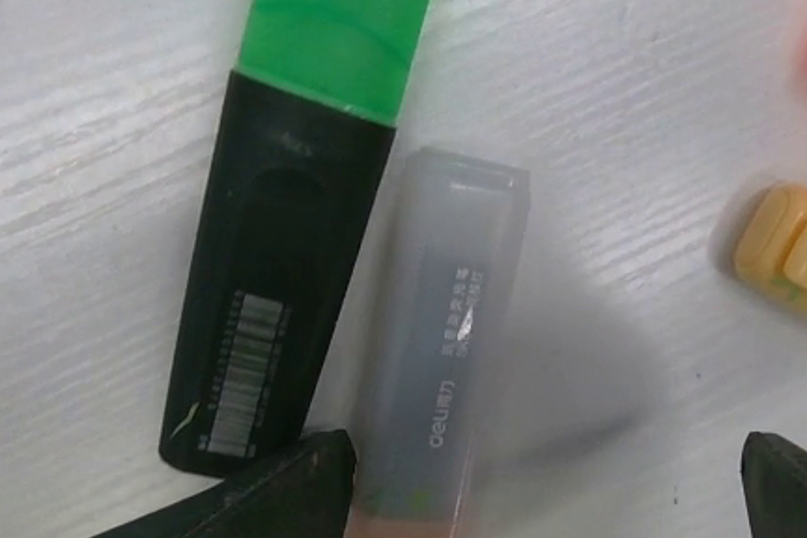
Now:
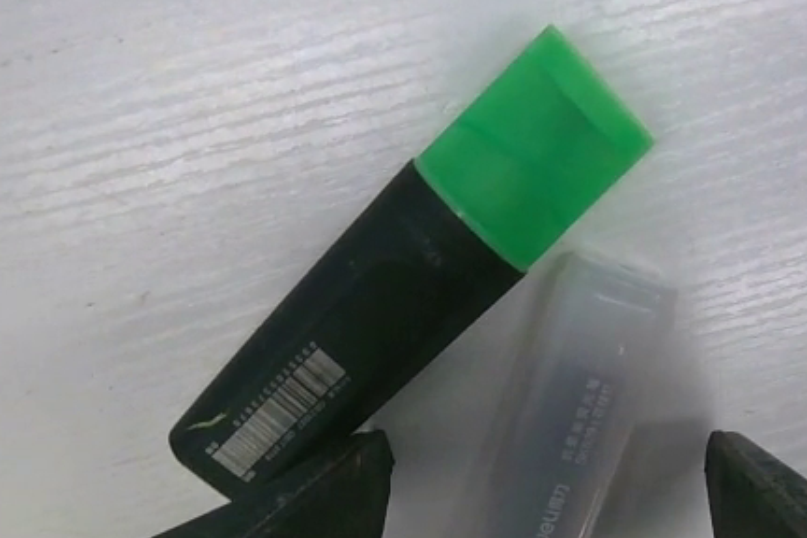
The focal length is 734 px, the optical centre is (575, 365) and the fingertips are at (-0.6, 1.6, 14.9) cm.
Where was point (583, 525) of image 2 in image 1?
[476, 420]
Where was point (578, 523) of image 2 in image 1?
[469, 416]
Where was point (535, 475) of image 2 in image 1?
[418, 377]
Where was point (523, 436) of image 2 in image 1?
[402, 338]
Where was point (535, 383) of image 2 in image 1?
[405, 285]
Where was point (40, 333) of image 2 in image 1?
out of view
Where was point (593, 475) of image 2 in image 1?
[475, 363]
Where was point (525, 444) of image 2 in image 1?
[406, 345]
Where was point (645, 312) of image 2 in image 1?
[501, 195]
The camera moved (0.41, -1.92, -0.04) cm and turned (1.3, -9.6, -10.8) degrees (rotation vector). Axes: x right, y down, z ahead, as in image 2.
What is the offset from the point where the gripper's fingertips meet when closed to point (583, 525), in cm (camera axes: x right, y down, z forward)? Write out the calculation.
Match in image 1: (476, 420)
Lens distortion: small
Without the rotation = (476, 420) rotated by (-1.3, 9.6, 10.8) degrees = (589, 428)
Shift in y = 428 − 525 = -97 px
Pixels from centre = 428 − 365 = 63 px
Depth = (focal length × move down − pixels from centre × move ahead) ÷ shift = (734 × (-1.92) − 63 × (-0.04)) ÷ (-97) = (-1409.28 − (-2.52)) ÷ (-97) = -1406.76 ÷ (-97) = 14.5 cm
Right of the camera = (x − centre x) × depth ÷ focal length = (583 − 575) × 14.5 ÷ 734 = 0.2 cm
Down from the camera = (y − centre y) × depth ÷ focal length = (525 − 365) × 14.5 ÷ 734 = 3.2 cm
Offset = (right, down, depth) − fingertips = (0.2, 3.2, 14.5) − (-0.6, 1.6, 14.9) = (0.8, 1.6, -0.4) cm
Is that point where the fingertips would close? yes
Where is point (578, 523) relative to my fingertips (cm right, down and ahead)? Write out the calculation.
Match in image 1: (469, 416)
Lens distortion: small
Without the rotation = (469, 416) rotated by (-1.3, 9.6, 10.8) degrees = (583, 423)
Shift in y = 423 − 523 = -100 px
Pixels from centre = 423 − 365 = 58 px
Depth = (focal length × move down − pixels from centre × move ahead) ÷ shift = (734 × (-1.92) − 58 × (-0.04)) ÷ (-100) = (-1409.28 − (-2.32)) ÷ (-100) = -1406.96 ÷ (-100) = 14.1 cm
Right of the camera = (x − centre x) × depth ÷ focal length = (578 − 575) × 14.1 ÷ 734 = 0.1 cm
Down from the camera = (y − centre y) × depth ÷ focal length = (523 − 365) × 14.1 ÷ 734 = 3.0 cm
Offset = (right, down, depth) − fingertips = (0.1, 3.0, 14.1) − (-0.6, 1.6, 14.9) = (0.7, 1.4, -0.8) cm
Is that point where the fingertips would close? yes
